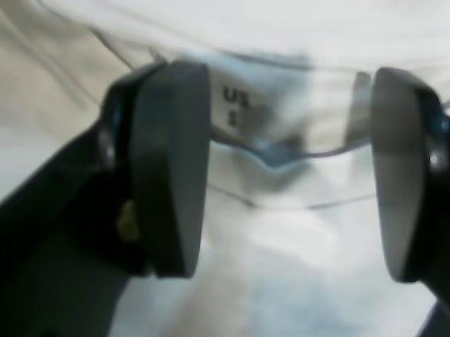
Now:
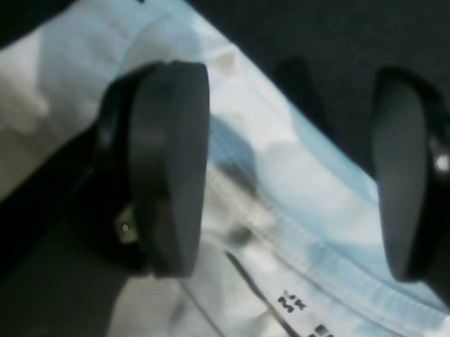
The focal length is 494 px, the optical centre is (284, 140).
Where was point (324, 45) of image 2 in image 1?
out of view
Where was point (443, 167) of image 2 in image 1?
on the gripper
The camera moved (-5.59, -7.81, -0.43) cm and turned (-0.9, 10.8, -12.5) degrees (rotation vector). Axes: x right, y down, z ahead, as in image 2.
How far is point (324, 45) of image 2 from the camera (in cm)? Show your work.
Same point in image 1: out of view, so can't triangulate
Depth by eye ~ 16.4 cm
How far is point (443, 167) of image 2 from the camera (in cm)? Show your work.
Same point in image 1: it moves with the camera, so can't triangulate
Depth by eye ~ 7.8 cm
